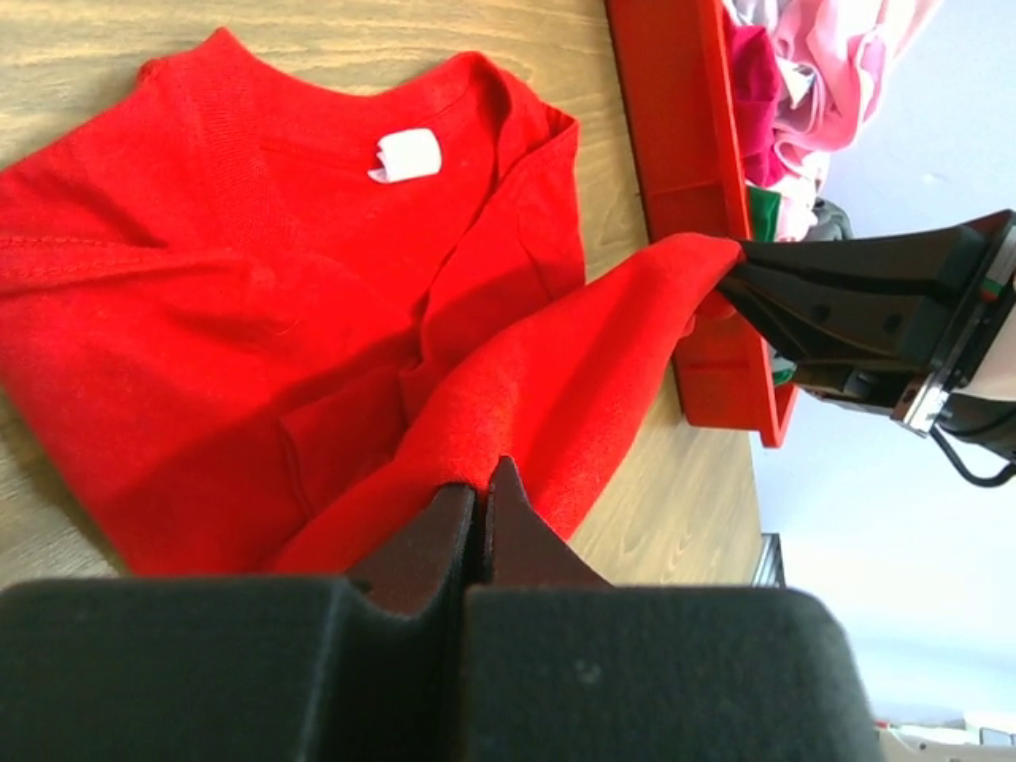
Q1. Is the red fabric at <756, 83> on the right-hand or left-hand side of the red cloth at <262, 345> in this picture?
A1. right

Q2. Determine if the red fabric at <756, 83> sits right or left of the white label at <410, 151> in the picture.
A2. right

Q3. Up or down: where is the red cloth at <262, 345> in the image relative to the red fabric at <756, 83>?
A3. down

